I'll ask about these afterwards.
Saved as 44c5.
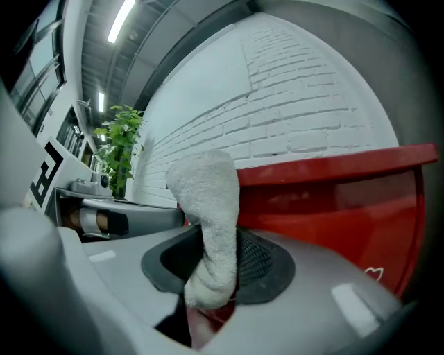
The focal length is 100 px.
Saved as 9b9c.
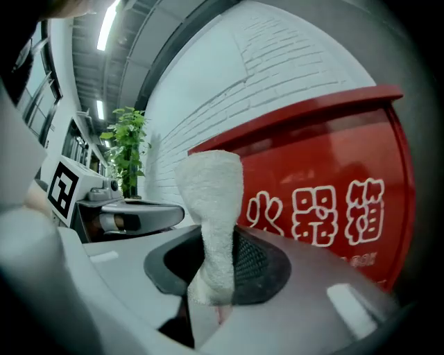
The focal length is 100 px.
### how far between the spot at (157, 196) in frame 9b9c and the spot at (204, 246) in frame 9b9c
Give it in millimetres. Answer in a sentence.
Measured in 3D, the distance from the spot at (157, 196) in frame 9b9c to the spot at (204, 246) in frame 9b9c is 1252 millimeters.

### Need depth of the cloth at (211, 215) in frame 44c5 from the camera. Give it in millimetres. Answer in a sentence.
The depth of the cloth at (211, 215) in frame 44c5 is 79 millimeters.

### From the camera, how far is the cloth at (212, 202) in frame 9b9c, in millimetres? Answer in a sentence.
The cloth at (212, 202) in frame 9b9c is at a depth of 82 millimeters.

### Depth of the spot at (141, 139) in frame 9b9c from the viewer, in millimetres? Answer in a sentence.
The camera's distance to the spot at (141, 139) in frame 9b9c comes out to 1080 millimeters.

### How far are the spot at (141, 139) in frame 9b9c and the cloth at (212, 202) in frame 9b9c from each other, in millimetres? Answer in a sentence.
The straight-line distance between the spot at (141, 139) in frame 9b9c and the cloth at (212, 202) in frame 9b9c is 1473 millimeters.

